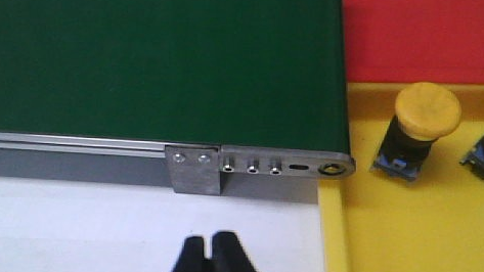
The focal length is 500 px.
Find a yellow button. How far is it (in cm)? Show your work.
Pixel: (429, 111)
Edges: (399, 120), (457, 99)
Size in the image = sqrt((457 - 399)^2 + (120 - 99)^2) = 62 px
Actual size: about 3.7 cm
Depth = focal length * actual size / size in the image = 500 * 3.7 / 62 = 29.8 cm
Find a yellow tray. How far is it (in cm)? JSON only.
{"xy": [431, 258], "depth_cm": 33.1}
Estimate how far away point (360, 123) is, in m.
0.383
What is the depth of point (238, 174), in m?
0.367
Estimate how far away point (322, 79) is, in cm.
32.0
